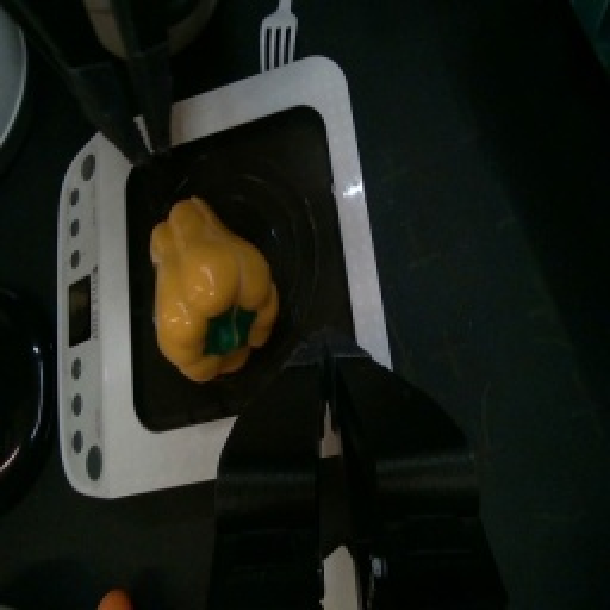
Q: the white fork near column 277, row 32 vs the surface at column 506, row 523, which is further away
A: The white fork near column 277, row 32 is more distant.
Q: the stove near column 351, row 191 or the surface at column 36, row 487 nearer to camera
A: The stove near column 351, row 191.
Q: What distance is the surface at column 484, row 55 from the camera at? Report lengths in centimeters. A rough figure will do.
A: Looks like 22 cm.
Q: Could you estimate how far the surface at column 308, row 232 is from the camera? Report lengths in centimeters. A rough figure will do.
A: Around 19 cm.
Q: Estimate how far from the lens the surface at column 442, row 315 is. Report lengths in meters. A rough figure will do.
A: About 0.20 m.
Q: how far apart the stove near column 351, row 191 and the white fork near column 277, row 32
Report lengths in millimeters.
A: Around 116 mm.
